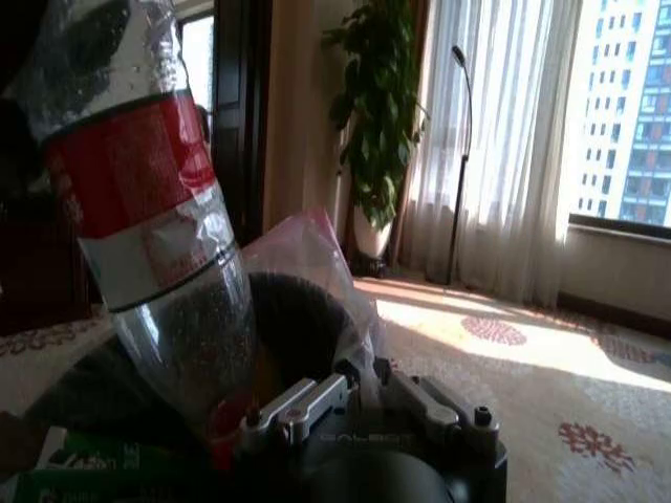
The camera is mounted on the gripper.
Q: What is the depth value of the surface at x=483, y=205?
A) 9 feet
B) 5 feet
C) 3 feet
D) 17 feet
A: A
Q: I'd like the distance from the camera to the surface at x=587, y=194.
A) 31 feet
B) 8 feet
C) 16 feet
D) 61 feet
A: B
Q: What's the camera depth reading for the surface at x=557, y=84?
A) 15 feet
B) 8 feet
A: B
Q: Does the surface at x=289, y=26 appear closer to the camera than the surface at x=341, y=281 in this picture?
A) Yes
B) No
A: B
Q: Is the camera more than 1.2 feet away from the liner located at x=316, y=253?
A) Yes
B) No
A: B
